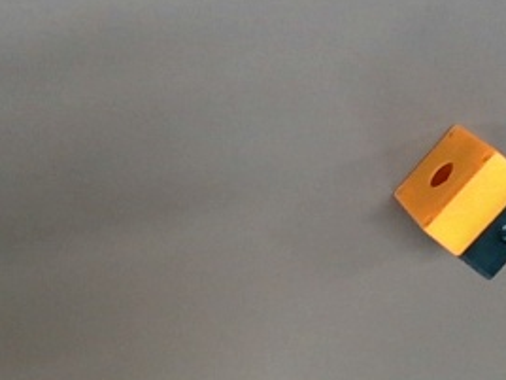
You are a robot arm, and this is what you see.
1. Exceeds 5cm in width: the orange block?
yes
